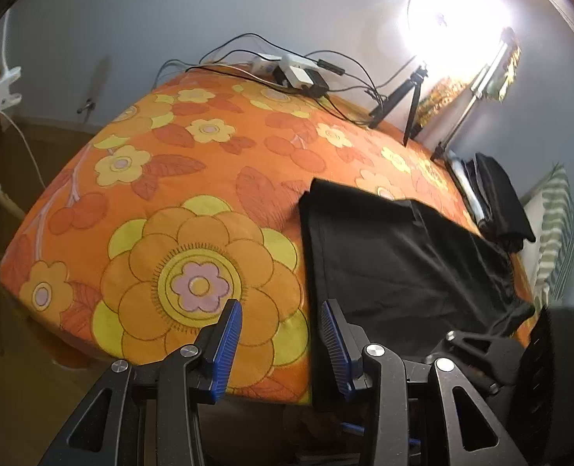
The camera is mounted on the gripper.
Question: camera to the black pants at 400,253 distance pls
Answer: 0.253 meters

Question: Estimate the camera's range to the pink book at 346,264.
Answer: I'd need a view that shows the pink book, and this one doesn't.

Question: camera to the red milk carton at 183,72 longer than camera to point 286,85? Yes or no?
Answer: I don't see a red milk carton.

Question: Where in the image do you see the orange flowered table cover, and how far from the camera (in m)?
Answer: 193,203, 0.206 meters

